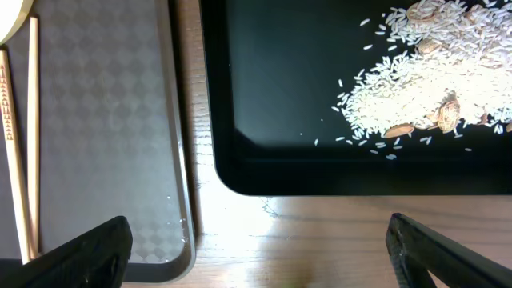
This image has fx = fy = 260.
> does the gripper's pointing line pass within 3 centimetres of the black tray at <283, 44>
nope
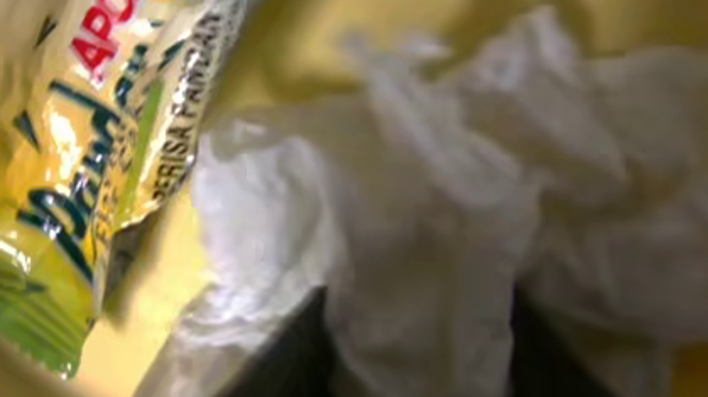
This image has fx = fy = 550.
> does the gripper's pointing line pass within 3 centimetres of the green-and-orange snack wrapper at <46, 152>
nope
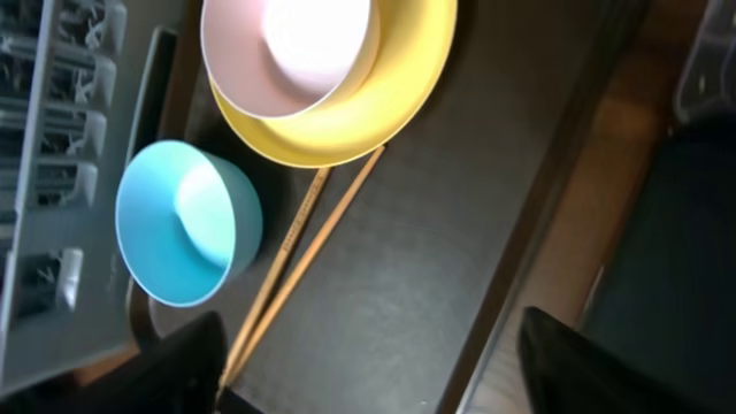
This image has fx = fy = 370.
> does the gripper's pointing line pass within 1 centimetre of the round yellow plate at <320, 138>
nope
